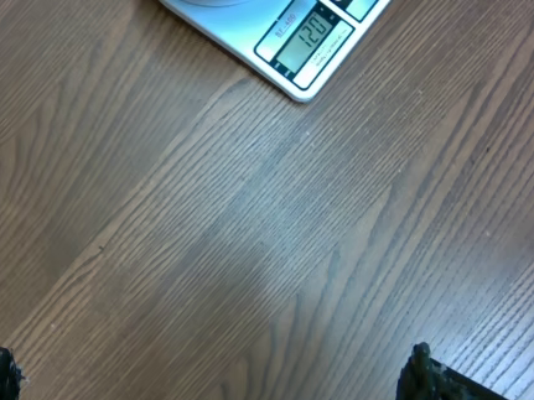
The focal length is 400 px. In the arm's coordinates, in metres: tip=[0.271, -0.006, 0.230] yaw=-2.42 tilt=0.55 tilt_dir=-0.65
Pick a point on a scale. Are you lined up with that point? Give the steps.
Scale: pixel (293, 37)
Going straight down, the gripper lands at: (243, 290)
Offset right in the image ≈ 0.041 m
Offset up in the image ≈ 0.207 m
Image right, in the arm's axes = (cos(yaw), sin(yaw)) = (cos(-2.42), sin(-2.42)) = (-0.751, -0.661)
Image up, in the arm's axes = (-sin(yaw), cos(yaw)) = (0.661, -0.751)
Move = offset right × image right + offset up × image up = 0.041 × (-0.751, -0.661) + 0.207 × (0.661, -0.751) = (0.106, -0.183) m
New position = tip + move = (0.271, -0.006) + (0.106, -0.183) = (0.377, -0.189) m
Distance to move = √(0.106² + (-0.183)²) = 0.211 m
Lined up (within 0.02 m)? 0.211 ≥ 0.02, so no
